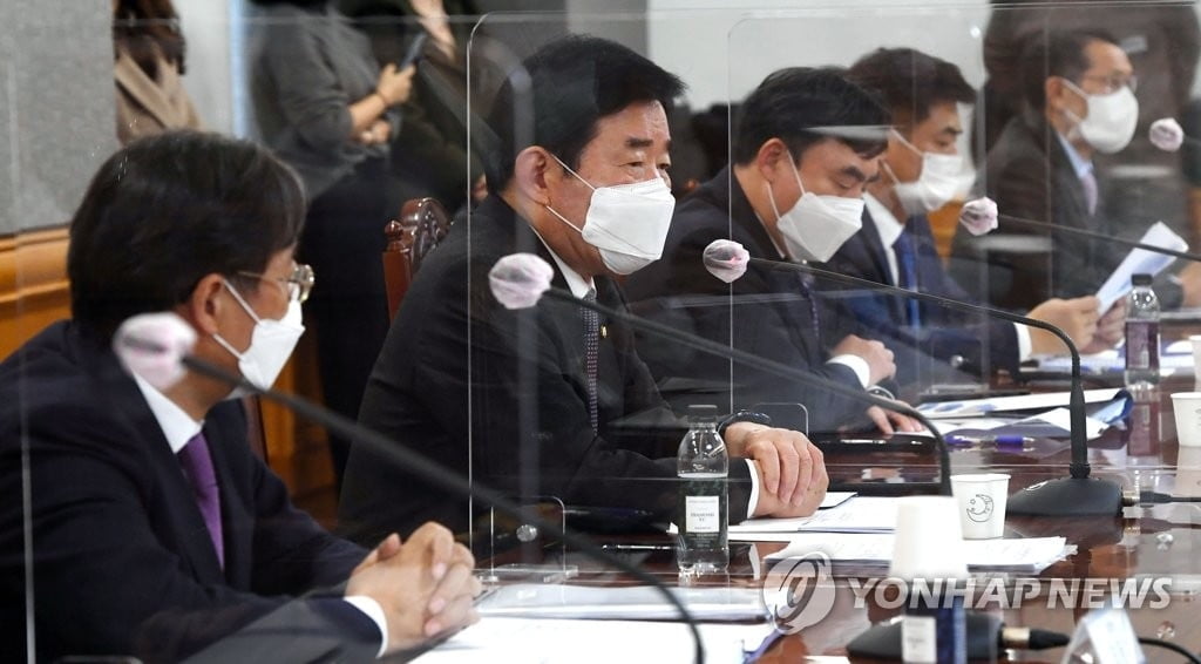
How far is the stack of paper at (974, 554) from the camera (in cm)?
589.1
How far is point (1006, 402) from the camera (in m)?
7.154
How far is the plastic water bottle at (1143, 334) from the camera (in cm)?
749.1
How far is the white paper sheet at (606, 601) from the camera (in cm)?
571.6
